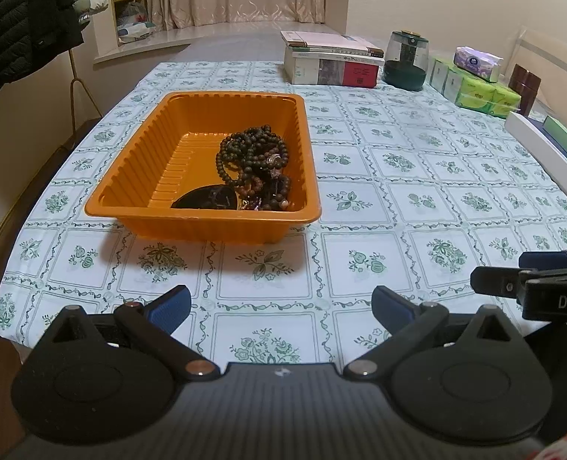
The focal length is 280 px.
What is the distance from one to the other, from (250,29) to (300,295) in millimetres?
1685

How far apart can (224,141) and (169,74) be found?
46.0 cm

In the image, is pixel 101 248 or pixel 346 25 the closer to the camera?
pixel 101 248

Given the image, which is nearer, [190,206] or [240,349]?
[240,349]

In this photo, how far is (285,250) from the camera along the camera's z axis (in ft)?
0.892

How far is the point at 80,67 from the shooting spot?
1.078 metres

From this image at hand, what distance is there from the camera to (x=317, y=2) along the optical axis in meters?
1.532

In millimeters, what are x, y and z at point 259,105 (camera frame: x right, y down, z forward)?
(-36, -187, 387)

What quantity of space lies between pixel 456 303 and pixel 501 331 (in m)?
0.201

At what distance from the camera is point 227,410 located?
46 millimetres

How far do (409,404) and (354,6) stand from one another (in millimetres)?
1635

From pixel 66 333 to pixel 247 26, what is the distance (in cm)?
196.9

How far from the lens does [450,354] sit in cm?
5.7

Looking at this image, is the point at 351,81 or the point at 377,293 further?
the point at 351,81

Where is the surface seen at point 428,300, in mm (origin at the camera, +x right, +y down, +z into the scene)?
(141, 69, 237)

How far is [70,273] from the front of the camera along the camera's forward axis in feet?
0.756

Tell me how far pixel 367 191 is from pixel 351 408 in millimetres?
315

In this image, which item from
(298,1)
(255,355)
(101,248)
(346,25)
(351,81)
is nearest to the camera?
(255,355)

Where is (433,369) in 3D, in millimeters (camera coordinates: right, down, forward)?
(36, 34, 53)

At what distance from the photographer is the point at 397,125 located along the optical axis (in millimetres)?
471

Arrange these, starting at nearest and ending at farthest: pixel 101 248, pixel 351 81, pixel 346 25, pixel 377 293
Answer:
pixel 377 293 → pixel 101 248 → pixel 351 81 → pixel 346 25

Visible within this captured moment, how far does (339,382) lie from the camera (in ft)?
0.181

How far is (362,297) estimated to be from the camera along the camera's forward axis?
24.0 cm
